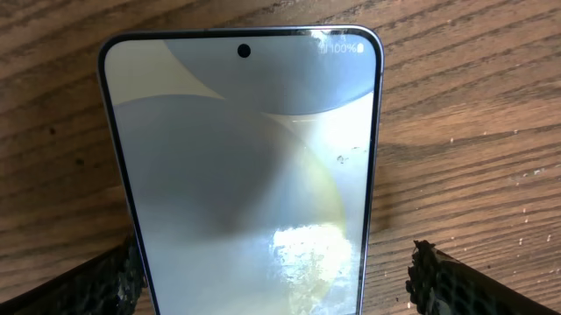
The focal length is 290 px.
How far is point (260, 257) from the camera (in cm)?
9.8
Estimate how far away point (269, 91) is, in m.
0.08
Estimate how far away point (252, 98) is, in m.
0.08
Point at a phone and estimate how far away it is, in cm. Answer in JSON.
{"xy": [242, 105], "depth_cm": 8.0}
